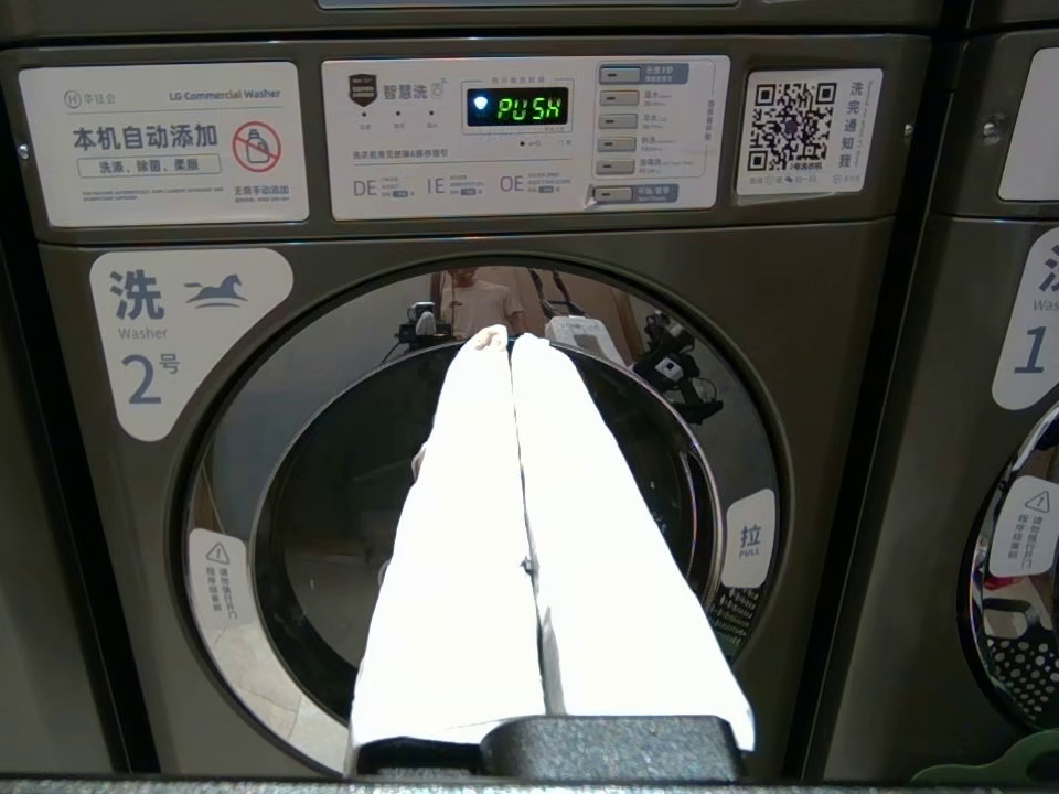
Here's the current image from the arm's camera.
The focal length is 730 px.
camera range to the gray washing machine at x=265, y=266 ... 52.7 centimetres
